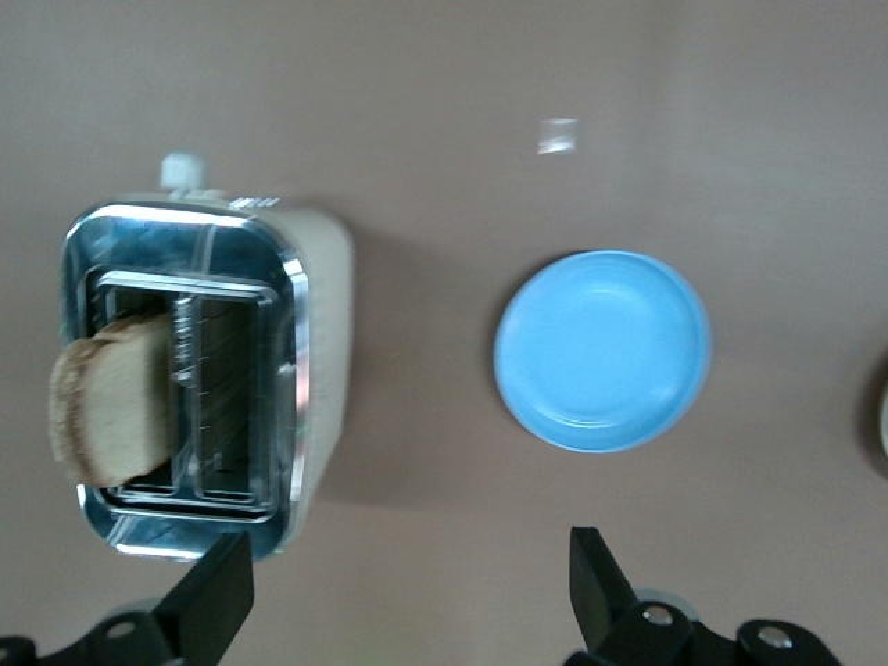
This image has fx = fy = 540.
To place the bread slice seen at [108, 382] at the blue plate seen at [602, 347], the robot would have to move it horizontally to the right in the image.
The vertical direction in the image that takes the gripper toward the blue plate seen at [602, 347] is up.
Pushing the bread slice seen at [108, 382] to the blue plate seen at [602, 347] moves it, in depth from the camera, farther
